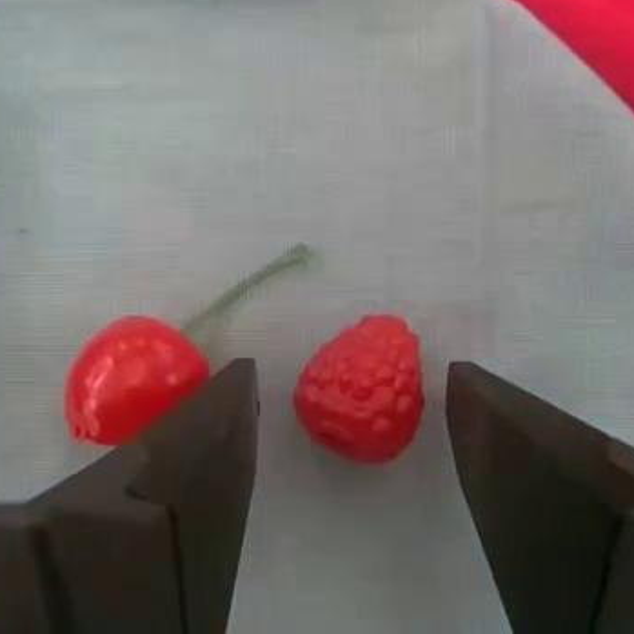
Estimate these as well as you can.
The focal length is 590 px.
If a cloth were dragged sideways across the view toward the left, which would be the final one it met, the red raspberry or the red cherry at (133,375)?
the red cherry
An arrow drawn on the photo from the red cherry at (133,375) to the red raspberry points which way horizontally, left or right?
right
